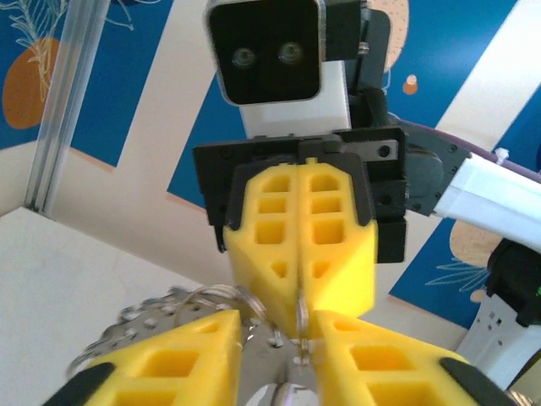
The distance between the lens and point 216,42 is 12 centimeters.
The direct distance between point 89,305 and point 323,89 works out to 52 centimeters.
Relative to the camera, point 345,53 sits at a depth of 13 centimeters.
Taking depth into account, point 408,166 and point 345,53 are 12 centimeters apart.
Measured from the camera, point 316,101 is 15 centimeters away.
